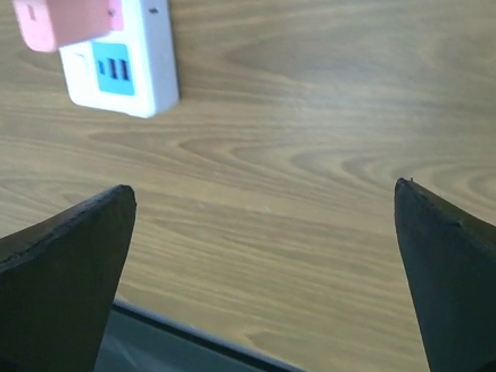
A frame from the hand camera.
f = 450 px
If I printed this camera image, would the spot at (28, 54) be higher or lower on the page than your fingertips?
Higher.

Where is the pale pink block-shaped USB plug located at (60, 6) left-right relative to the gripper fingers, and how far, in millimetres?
Left by 112 mm.

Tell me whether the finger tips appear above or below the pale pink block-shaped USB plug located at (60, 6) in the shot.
Below.

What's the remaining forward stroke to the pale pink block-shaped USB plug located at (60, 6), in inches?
5.0 in.

